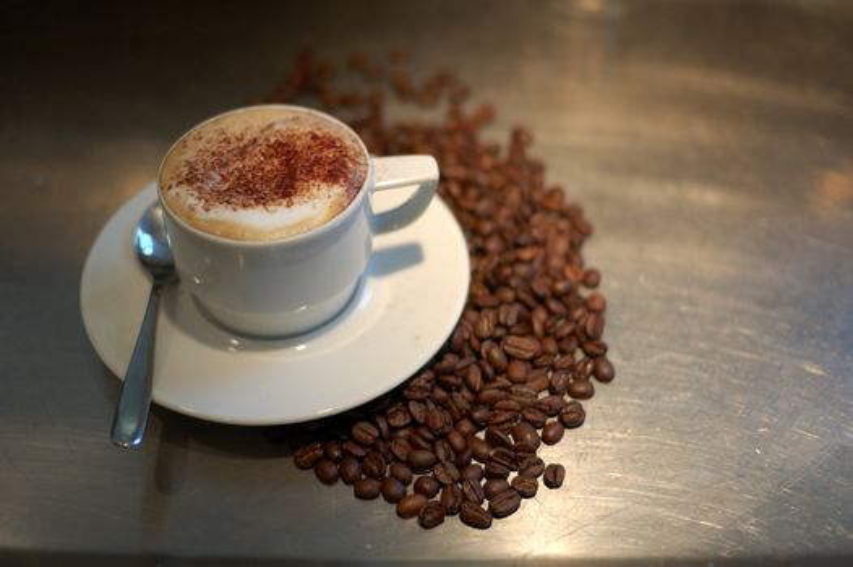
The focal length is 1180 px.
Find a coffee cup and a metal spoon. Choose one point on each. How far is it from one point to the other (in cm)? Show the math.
Coffee cup: pixel (281, 216), depth: about 44.0 cm
Metal spoon: pixel (145, 342), depth: about 46.9 cm
Difference in the image plane: about 7.6 cm
Depth difference = 46.9 - 44.0 = 2.9 cm
Total distance = sqrt(difference in the image plane^2 + depth difference^2) = sqrt(7.6^2 + 2.9^2) = 8.1 cm
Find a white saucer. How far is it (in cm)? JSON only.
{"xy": [287, 365], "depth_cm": 47.4}
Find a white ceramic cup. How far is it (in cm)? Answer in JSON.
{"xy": [300, 258], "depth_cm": 44.3}
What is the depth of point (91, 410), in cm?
51.4
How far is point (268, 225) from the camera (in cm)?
43.7
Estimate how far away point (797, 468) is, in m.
0.50
